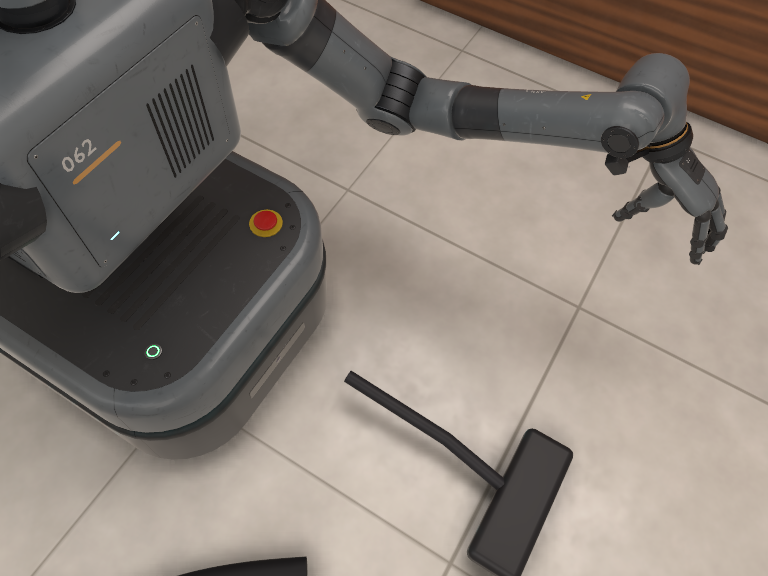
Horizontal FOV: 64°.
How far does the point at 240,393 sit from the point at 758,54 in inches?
46.08

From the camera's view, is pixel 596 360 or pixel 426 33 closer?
pixel 596 360

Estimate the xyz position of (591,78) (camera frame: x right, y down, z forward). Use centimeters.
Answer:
(48.2, -48.6, 142.1)

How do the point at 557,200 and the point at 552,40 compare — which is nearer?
the point at 557,200

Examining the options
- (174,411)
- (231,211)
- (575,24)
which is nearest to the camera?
(174,411)

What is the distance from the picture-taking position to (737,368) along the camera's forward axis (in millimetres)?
1068

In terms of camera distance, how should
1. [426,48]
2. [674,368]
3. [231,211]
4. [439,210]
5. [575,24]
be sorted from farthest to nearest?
[426,48], [575,24], [439,210], [674,368], [231,211]

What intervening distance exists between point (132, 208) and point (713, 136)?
4.068 feet

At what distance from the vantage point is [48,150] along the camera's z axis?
0.503 meters

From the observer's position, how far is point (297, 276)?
854 millimetres

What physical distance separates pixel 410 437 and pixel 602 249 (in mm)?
531

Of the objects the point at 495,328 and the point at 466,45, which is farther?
the point at 466,45

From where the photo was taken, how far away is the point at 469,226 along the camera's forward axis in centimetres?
119.7

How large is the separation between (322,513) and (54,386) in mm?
421

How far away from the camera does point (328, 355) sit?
1.050 metres

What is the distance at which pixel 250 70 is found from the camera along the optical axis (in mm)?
1390

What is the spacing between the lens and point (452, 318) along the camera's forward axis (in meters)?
1.095

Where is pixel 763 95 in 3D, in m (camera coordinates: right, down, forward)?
(0.781, -0.396, 1.259)

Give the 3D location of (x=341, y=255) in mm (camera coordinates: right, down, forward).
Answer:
(-80, -61, 1152)

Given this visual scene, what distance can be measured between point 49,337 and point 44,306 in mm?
48

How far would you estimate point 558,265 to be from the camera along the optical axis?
1.160 m

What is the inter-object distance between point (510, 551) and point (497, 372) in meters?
0.293

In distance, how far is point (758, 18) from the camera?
3.795ft
